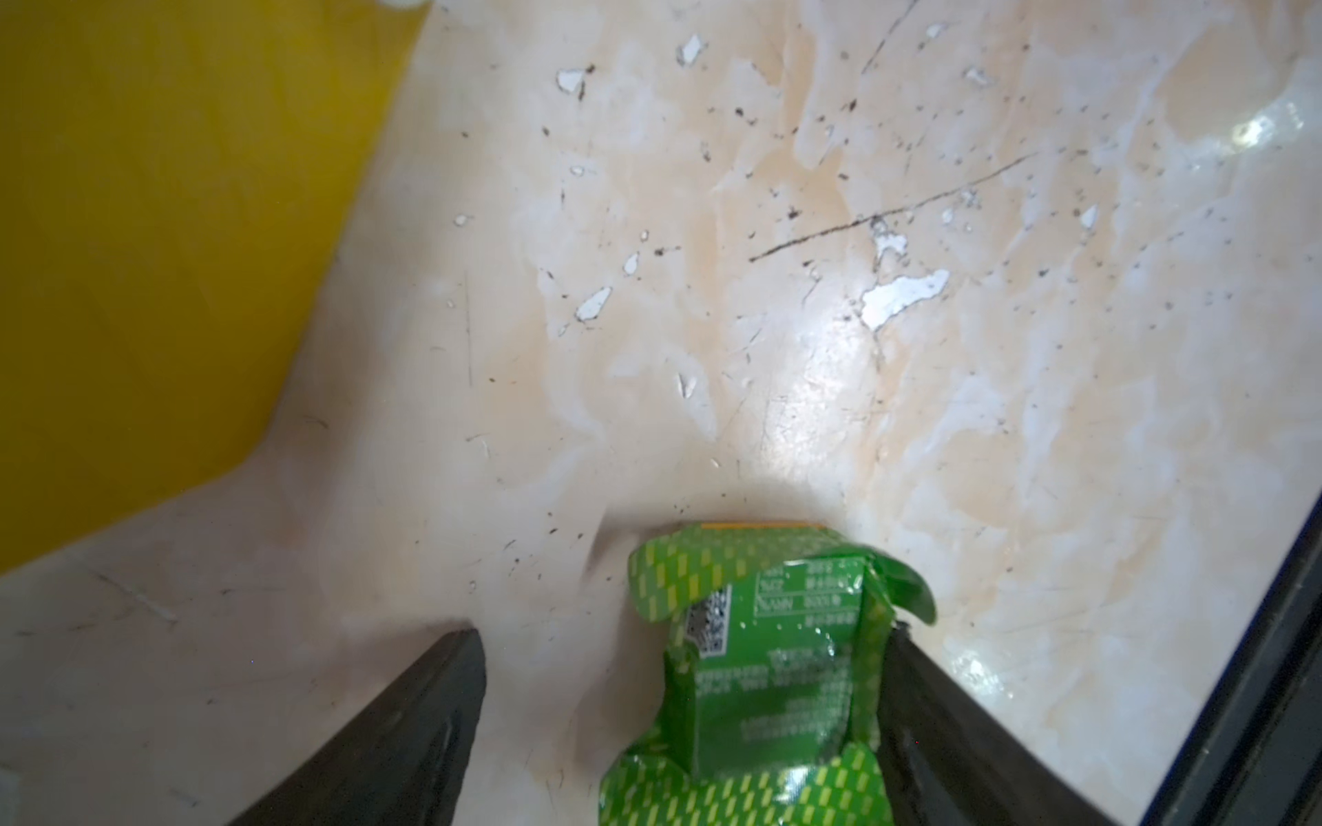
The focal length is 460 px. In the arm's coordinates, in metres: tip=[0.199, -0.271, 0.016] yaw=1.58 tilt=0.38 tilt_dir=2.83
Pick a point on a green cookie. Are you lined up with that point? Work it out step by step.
Green cookie: pixel (772, 679)
Spot straight below the gripper: (666, 657)
Gap right in the image ≈ 0.019 m
Gap up in the image ≈ 0.000 m
Image right, in the arm's axes = (cos(yaw), sin(yaw)) = (cos(1.58), sin(1.58)) = (-0.009, 1.000)
Image up, in the arm's axes = (-sin(yaw), cos(yaw)) = (-1.000, -0.009)
Move = gap right × image right + gap up × image up = 0.019 × (-0.009, 1.000) + 0.000 × (-1.000, -0.009) = (0.000, 0.019) m
Target = tip + move = (0.199, -0.271) + (0.000, 0.019) = (0.199, -0.252) m
Distance to move = √(0.000² + 0.019²) = 0.019 m
Lined up (within 0.02 m)? 0.019 < 0.02, so yes
